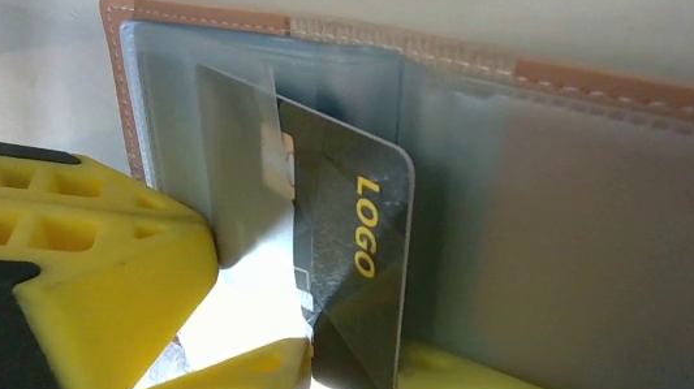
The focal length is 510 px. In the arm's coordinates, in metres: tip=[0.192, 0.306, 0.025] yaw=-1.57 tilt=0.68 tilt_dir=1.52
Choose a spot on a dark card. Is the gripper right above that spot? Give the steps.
Dark card: pixel (354, 245)
Spot straight below the gripper: (347, 362)
Error right in the picture: about 0.001 m
Error up in the picture: about 0.026 m
Picture right, in the arm's axes = (cos(yaw), sin(yaw)) = (cos(-1.57), sin(-1.57)) = (0.001, -1.000)
Picture up, in the arm's axes = (-sin(yaw), cos(yaw)) = (1.000, 0.001)
Move = error right * picture right + error up * picture up = 0.001 * (0.001, -1.000) + 0.026 * (1.000, 0.001) = (0.026, -0.001) m
Goal = tip + move = (0.192, 0.306) + (0.026, -0.001) = (0.218, 0.305) m
Length of the move = sqrt(0.026^2 + (-0.001)^2) = 0.026 m
Lined up (within 0.02 m)? 0.026 >= 0.02, so no
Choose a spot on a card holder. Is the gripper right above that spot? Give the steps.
Card holder: pixel (603, 82)
Spot straight below the gripper: (347, 362)
Error right in the picture: about 0.030 m
Error up in the picture: about 0.055 m
Picture right, in the arm's axes = (cos(yaw), sin(yaw)) = (cos(-1.57), sin(-1.57)) = (0.001, -1.000)
Picture up, in the arm's axes = (-sin(yaw), cos(yaw)) = (1.000, 0.001)
Move = error right * picture right + error up * picture up = 0.030 * (0.001, -1.000) + 0.055 * (1.000, 0.001) = (0.055, -0.030) m
Goal = tip + move = (0.192, 0.306) + (0.055, -0.030) = (0.247, 0.276) m
Length of the move = sqrt(0.055^2 + (-0.030)^2) = 0.063 m
Lined up (within 0.02 m)? 0.063 >= 0.02, so no
